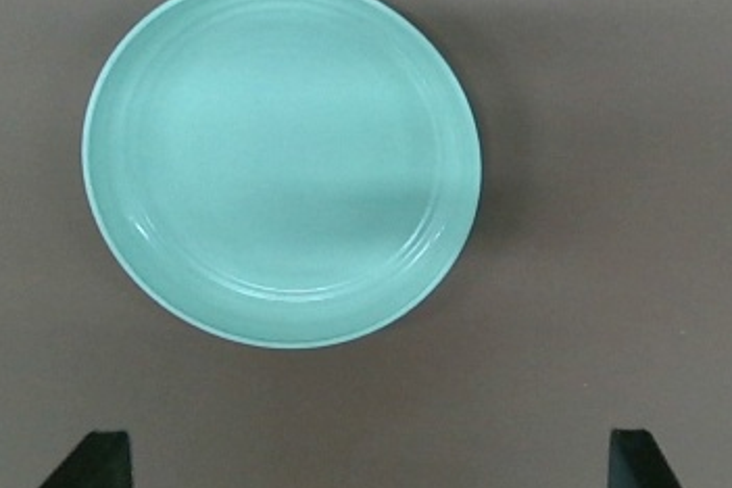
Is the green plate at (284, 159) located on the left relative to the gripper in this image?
Yes.
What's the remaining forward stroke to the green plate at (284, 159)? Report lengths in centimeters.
26.6
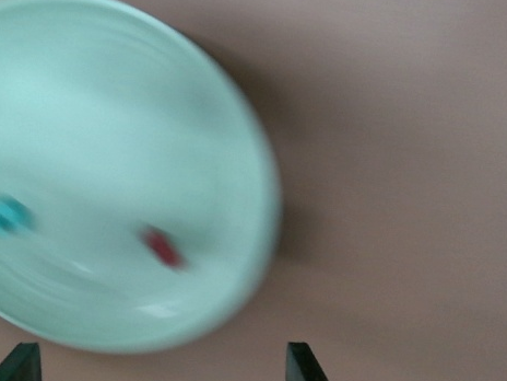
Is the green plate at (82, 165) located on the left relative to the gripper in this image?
Yes.
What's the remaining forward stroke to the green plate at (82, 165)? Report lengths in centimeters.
7.6
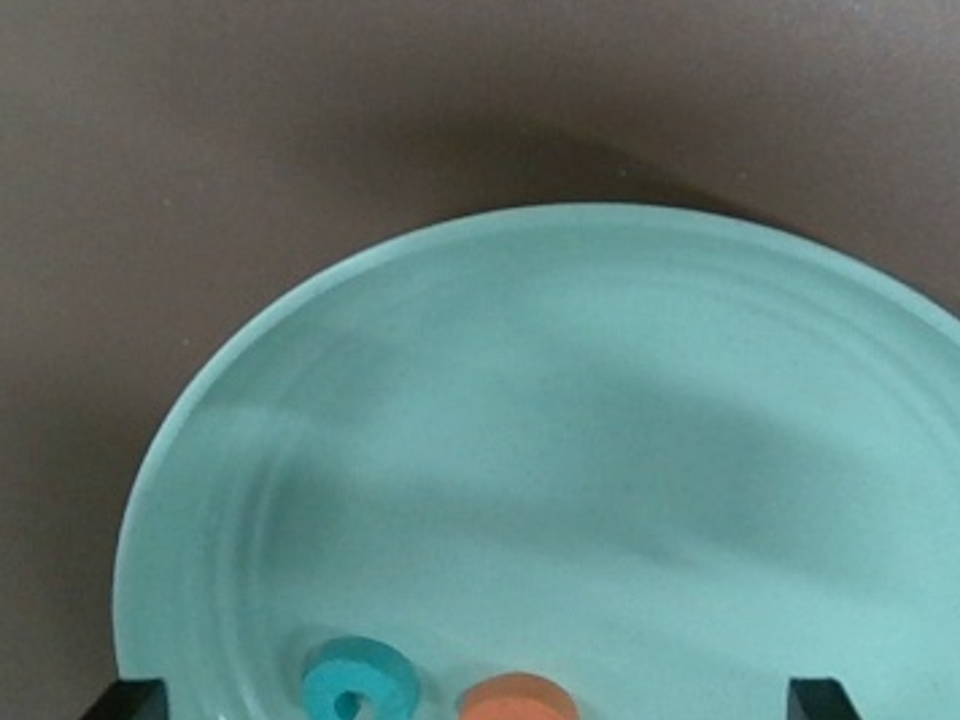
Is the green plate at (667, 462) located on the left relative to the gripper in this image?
No.
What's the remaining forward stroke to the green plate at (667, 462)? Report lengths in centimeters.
4.8
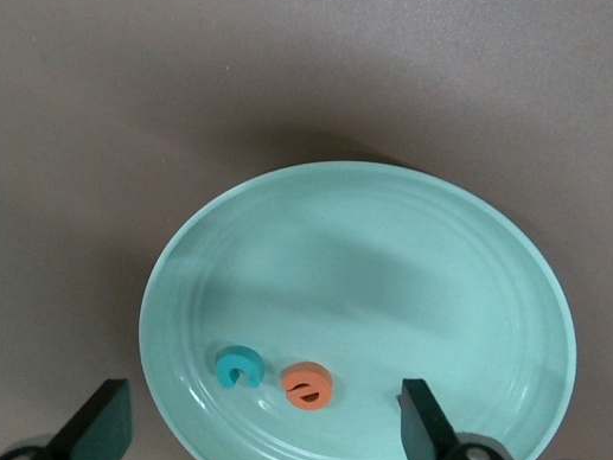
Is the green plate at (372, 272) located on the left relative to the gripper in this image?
No.
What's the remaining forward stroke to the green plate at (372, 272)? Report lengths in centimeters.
5.7
